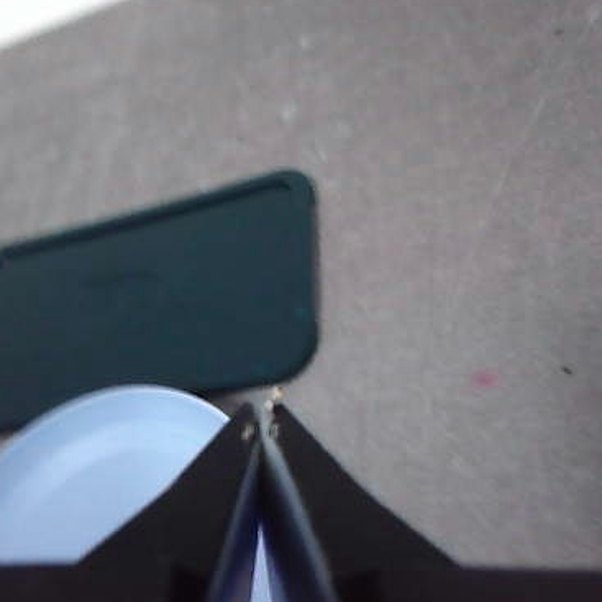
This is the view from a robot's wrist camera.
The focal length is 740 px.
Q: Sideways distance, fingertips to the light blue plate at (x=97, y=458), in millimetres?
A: left 93 mm
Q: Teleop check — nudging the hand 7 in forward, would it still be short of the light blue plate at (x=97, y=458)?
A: yes
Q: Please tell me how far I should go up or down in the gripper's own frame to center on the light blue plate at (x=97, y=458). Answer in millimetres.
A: down 173 mm
